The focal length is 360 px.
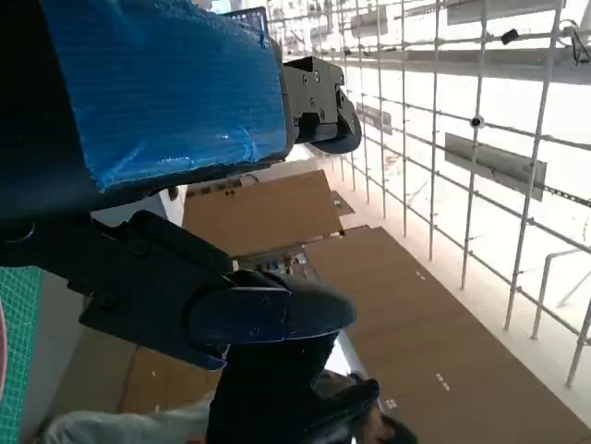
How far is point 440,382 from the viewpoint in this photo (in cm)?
196.5

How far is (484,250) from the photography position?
9.712ft

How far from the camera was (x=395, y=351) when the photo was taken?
2194 mm

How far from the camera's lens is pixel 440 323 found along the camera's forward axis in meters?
2.322

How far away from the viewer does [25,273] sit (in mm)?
463

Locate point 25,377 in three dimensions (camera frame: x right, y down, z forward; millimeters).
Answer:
(-317, 181, 422)

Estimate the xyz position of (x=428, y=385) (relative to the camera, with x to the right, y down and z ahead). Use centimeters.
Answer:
(72.9, 87.6, 196.0)

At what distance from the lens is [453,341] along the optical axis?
2179 mm

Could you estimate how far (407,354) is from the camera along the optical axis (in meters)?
2.153

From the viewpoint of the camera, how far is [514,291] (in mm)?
2664

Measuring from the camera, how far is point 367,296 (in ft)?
8.692

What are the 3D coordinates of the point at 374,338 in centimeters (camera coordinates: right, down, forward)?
(51.2, 72.5, 230.6)
